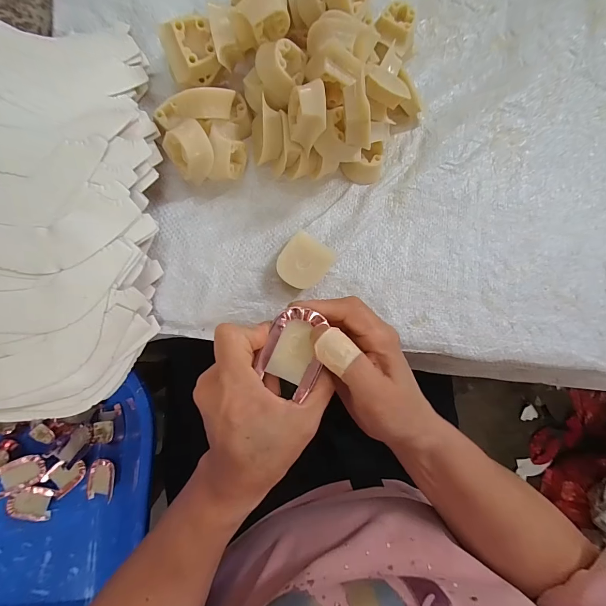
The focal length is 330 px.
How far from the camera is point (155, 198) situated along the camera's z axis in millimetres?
276

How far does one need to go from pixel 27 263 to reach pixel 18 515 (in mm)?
421

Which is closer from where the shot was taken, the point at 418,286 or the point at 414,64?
the point at 418,286

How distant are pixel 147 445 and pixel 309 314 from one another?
9.64 inches

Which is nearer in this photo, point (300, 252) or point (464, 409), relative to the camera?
point (300, 252)

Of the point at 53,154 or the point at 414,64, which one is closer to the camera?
the point at 53,154

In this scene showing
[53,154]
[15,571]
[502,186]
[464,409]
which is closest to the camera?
[53,154]

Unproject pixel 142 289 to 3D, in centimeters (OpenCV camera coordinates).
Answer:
(-12.4, -1.1, 25.5)

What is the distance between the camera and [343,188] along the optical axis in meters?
0.30

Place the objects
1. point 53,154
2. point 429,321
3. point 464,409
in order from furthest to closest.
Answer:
point 464,409 > point 429,321 > point 53,154

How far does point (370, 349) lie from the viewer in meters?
0.21

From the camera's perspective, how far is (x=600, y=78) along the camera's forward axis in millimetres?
359

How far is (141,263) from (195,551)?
0.649 feet

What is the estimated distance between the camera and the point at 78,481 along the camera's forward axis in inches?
17.95

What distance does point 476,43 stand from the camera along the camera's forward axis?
0.35 m

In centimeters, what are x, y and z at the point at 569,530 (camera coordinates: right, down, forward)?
(19.9, 17.0, 24.7)

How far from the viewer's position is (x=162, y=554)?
213 millimetres

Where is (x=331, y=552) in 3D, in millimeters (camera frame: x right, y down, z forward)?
(20, 175, 231)

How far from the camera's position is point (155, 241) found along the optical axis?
269mm

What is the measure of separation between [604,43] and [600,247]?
0.24 meters

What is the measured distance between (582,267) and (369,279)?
0.22 m

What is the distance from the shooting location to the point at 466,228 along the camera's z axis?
316mm

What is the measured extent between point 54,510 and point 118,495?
0.08 m
